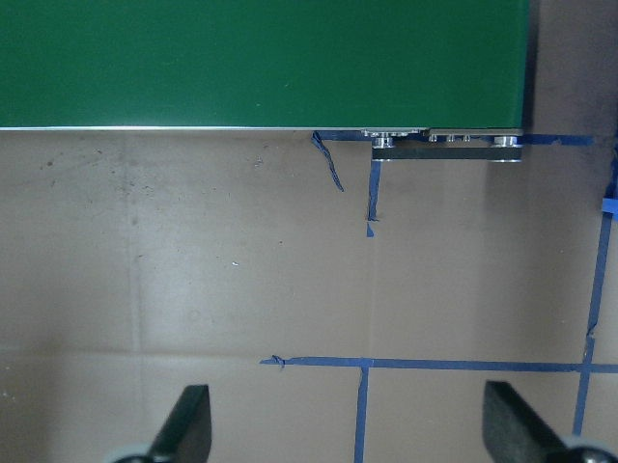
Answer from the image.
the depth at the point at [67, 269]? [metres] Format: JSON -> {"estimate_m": 0.48}
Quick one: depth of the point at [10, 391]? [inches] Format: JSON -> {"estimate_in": 20}
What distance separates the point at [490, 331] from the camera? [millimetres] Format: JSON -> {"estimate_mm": 478}
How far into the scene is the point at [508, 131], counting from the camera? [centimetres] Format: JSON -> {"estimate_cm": 37}
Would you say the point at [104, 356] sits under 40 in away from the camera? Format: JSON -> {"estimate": true}
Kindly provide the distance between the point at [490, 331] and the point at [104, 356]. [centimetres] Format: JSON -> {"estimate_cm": 42}
